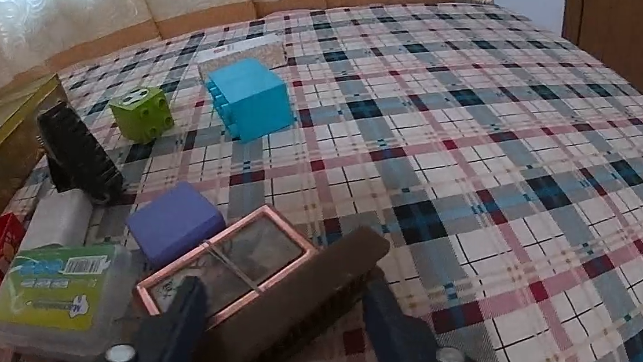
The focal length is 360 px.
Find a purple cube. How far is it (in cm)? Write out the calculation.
Location: (180, 218)
Edge pixels: (139, 246), (209, 201)
Apparent span = √((209 − 139)² + (246 − 201)²) = 83 px
Physical span ≈ 3.9 cm
Depth = focal length × physical span ÷ apparent span = 360 × 3.9 ÷ 83 = 16.9 cm
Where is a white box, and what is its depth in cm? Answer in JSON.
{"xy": [267, 49], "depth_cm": 29.9}
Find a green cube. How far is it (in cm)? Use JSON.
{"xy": [141, 113], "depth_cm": 24.3}
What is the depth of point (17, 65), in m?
0.457
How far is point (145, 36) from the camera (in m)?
0.477
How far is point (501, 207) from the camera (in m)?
0.158
